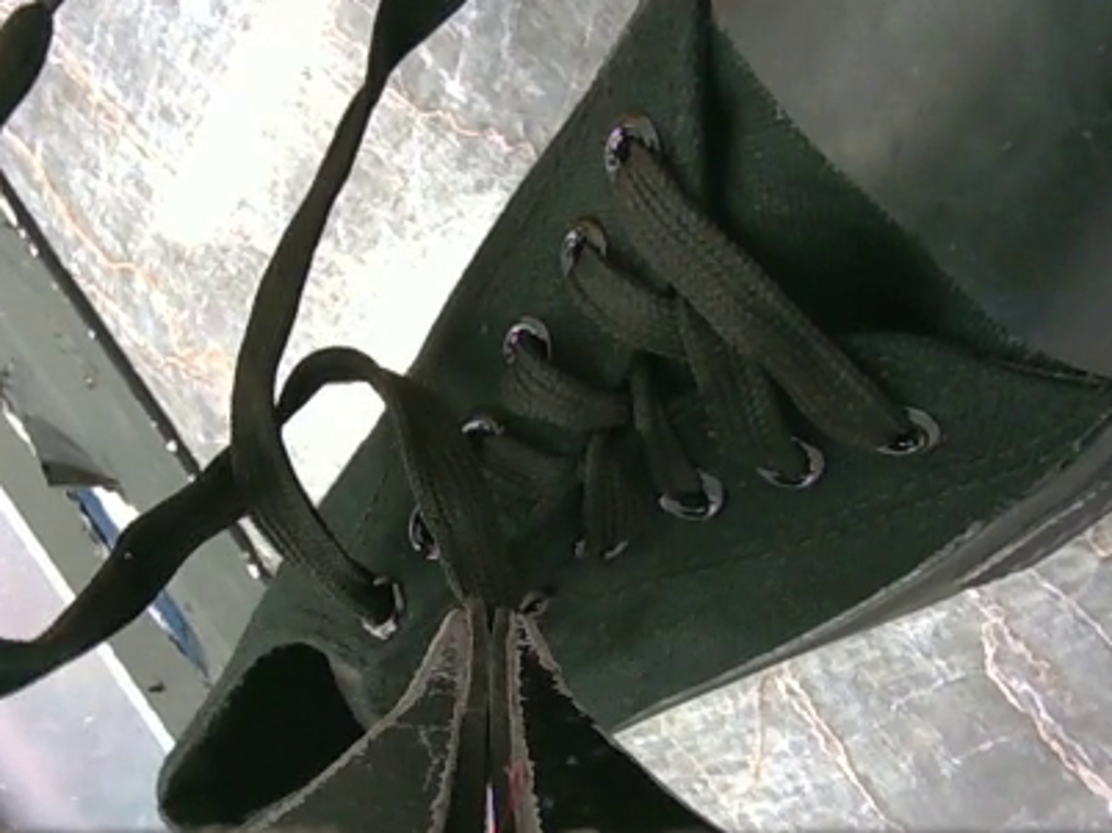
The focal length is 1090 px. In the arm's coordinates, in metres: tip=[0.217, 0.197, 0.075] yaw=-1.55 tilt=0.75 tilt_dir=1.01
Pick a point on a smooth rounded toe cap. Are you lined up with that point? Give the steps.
Smooth rounded toe cap: pixel (983, 76)
Where the gripper would land if lowered straight down: (577, 580)
Error right in the picture ≈ 0.047 m
Error up in the picture ≈ 0.075 m
Picture right, in the arm's axes = (cos(yaw), sin(yaw)) = (cos(-1.55), sin(-1.55)) = (0.021, -1.000)
Picture up, in the arm's axes = (-sin(yaw), cos(yaw)) = (1.000, 0.021)
Move = error right * picture right + error up * picture up = 0.047 * (0.021, -1.000) + 0.075 * (1.000, 0.021) = (0.076, -0.045) m
New position = tip + move = (0.217, 0.197) + (0.076, -0.045) = (0.293, 0.152) m
Length of the move = sqrt(0.076^2 + (-0.045)^2) = 0.088 m
Lined up (within 0.02 m)? 0.088 >= 0.02, so no
